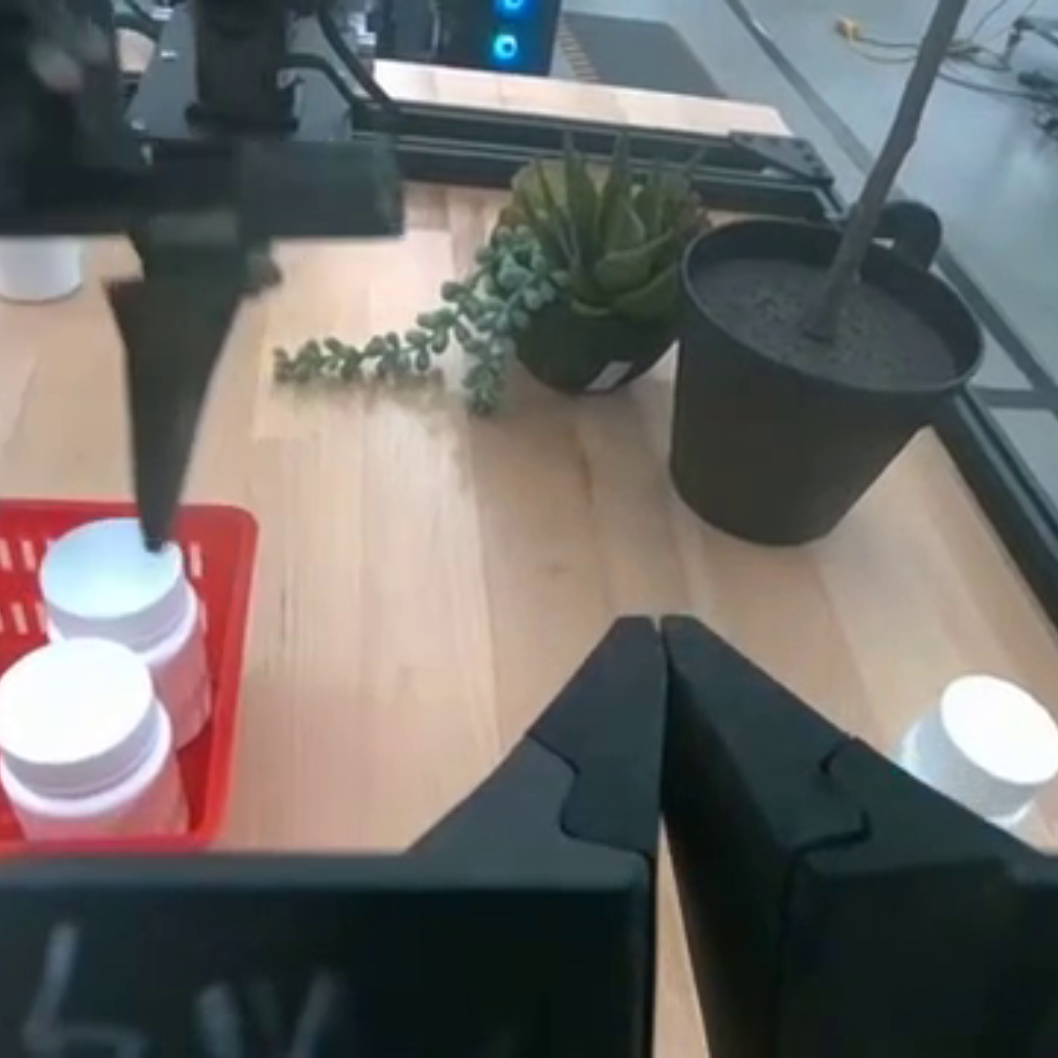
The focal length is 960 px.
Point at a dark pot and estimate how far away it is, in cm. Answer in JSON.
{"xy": [583, 354], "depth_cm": 43.2}
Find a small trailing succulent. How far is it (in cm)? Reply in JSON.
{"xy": [592, 236], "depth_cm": 40.2}
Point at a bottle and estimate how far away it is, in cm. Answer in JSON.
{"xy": [74, 709], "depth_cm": 23.0}
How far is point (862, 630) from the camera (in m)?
0.39
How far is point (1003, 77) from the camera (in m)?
3.80
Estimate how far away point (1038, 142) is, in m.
3.49
